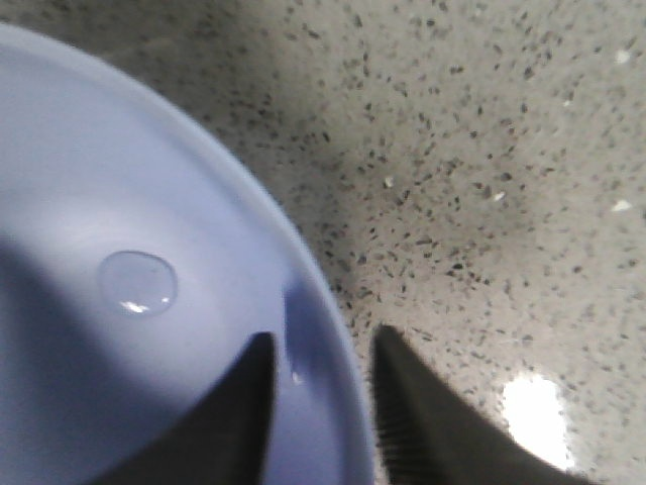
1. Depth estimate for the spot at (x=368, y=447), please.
~14cm
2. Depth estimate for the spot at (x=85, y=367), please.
~15cm
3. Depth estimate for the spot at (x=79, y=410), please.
~15cm
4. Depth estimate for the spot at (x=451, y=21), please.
~14cm
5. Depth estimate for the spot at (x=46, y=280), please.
~15cm
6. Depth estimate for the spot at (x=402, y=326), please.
~15cm
